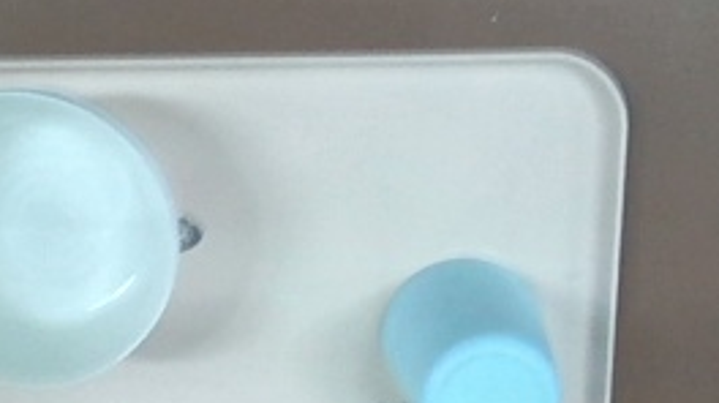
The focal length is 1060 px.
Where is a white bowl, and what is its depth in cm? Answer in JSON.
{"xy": [23, 216], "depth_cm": 44.5}
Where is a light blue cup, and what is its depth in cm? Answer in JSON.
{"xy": [464, 328], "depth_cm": 42.2}
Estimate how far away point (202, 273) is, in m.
0.478
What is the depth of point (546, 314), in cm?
49.3
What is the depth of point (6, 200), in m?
0.442
